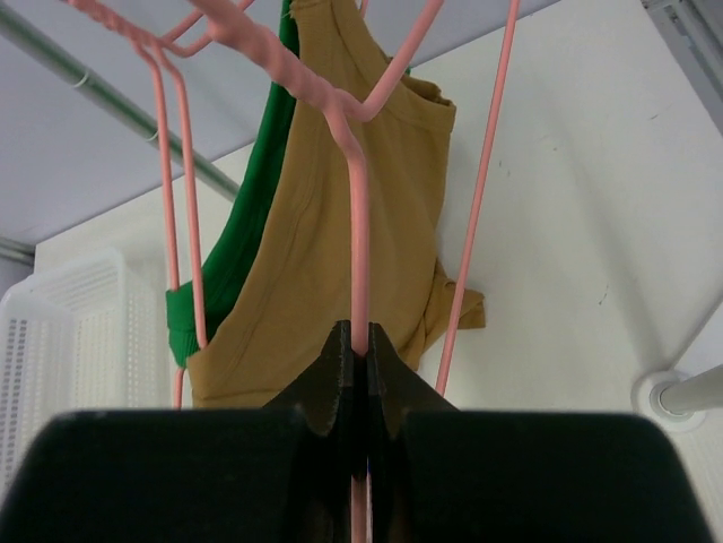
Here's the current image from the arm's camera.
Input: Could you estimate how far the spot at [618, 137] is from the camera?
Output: Maybe 20.5 inches.
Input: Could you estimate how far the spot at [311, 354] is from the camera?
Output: Maybe 12.0 inches.
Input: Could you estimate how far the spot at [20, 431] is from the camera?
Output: Maybe 26.0 inches.
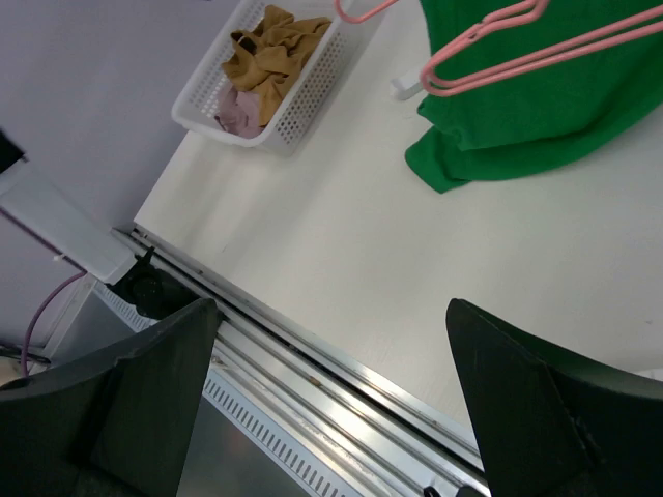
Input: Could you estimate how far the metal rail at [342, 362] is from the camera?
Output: Maybe 21.2 inches.
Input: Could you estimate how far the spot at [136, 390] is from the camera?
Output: Maybe 3.5 inches.
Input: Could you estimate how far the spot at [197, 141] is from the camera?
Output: Maybe 33.5 inches.
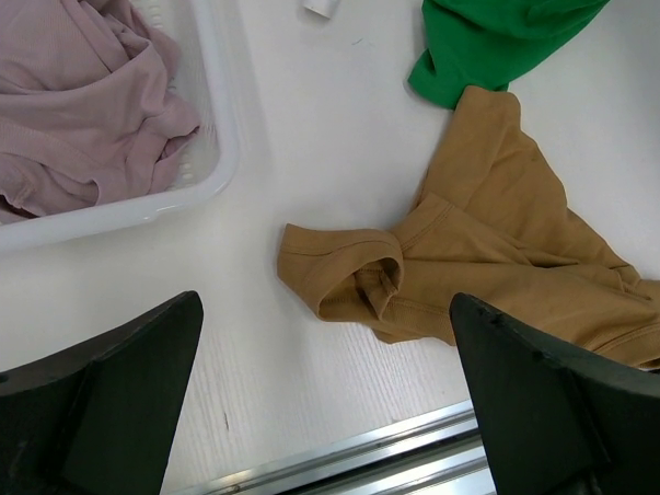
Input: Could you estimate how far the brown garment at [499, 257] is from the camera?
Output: Maybe 14.0 inches.
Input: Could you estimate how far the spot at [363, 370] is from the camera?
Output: Maybe 14.5 inches.
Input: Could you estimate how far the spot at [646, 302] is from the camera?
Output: Maybe 13.4 inches.
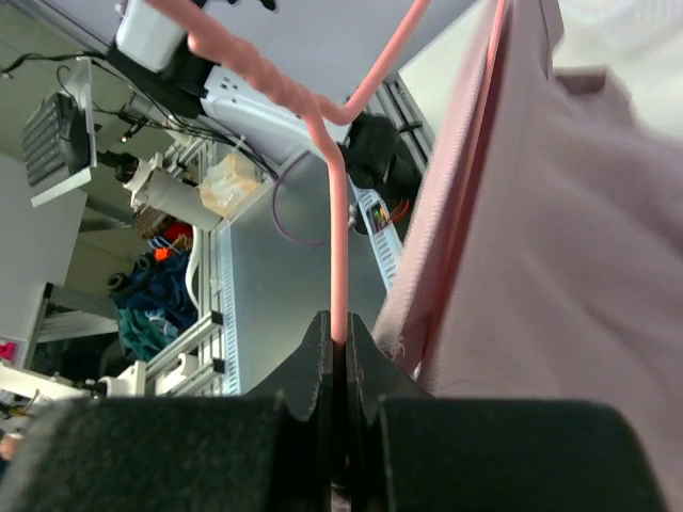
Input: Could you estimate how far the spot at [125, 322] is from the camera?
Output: Maybe 52.4 inches.
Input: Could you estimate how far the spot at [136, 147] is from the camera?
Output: Maybe 59.4 inches.
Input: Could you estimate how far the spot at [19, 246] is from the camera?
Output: Maybe 83.2 inches.
